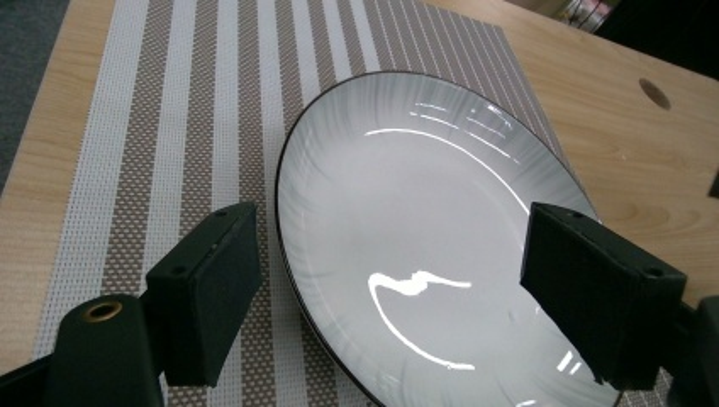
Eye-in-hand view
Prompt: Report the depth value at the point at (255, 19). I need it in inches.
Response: approximately 8.5 in

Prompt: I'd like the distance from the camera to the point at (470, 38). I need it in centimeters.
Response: approximately 31.4 cm

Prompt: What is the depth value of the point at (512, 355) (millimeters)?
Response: approximately 166 mm

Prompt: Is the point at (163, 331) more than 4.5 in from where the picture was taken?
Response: no

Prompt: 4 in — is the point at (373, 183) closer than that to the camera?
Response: no

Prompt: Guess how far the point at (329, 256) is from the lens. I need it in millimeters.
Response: approximately 162 mm

